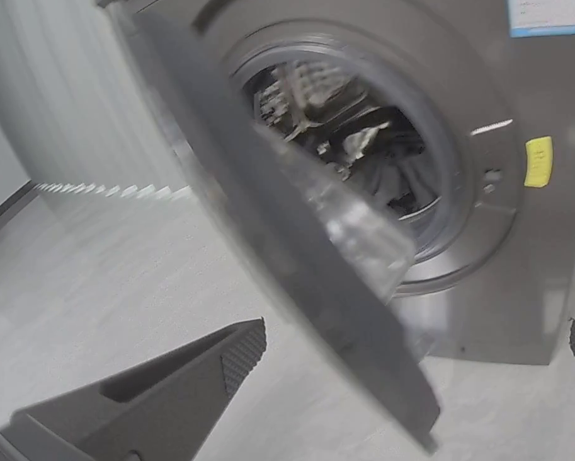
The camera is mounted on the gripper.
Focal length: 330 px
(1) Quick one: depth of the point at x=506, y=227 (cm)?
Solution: 30.6 centimetres
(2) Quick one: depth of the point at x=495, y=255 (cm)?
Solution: 34.0 centimetres
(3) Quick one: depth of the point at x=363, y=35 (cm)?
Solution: 25.1 centimetres
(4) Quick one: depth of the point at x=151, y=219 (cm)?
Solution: 164.0 centimetres
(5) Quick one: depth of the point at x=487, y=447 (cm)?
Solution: 45.2 centimetres
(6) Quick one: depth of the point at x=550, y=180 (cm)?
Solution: 23.6 centimetres
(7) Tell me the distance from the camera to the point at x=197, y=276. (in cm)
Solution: 115.7 centimetres
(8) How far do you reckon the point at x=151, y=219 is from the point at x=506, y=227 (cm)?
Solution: 160.5 centimetres
